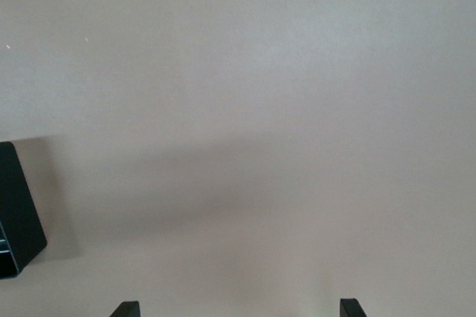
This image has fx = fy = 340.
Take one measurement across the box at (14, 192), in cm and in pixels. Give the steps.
Real size: about 24.1 cm
Endpoints: (14, 146), (14, 276)
Size in pixels = 276 - 146 = 130 px
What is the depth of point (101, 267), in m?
0.70
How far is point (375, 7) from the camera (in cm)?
56.0
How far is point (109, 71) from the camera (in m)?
0.59
